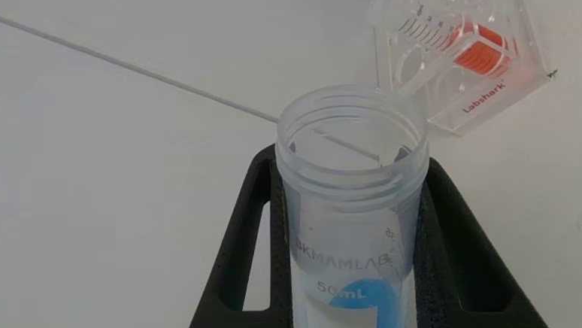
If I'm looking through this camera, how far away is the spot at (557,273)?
Approximately 300 mm
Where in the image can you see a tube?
(350,214)
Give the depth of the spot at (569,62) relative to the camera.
Approximately 331 mm
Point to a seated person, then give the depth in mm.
No seated person visible
